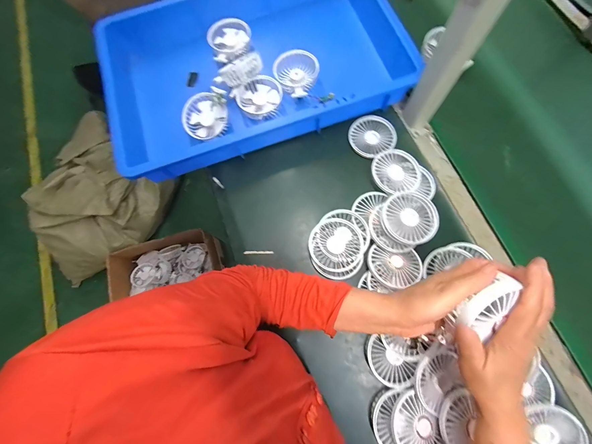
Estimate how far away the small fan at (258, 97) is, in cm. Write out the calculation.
Edge pixels: (234, 97), (282, 97)
Real size ~ 9.8 cm
Size in the image = 282 - 234 = 48 px
Focal length ~ 250 px
Distance = focal length * real size / size in the image = 250 * 9.8 / 48 = 51.0 cm
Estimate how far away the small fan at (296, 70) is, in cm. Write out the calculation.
Edge pixels: (296, 49), (296, 98)
Real size ~ 10.1 cm
Size in the image = 98 - 49 = 49 px
Distance = focal length * real size / size in the image = 250 * 10.1 / 49 = 51.5 cm
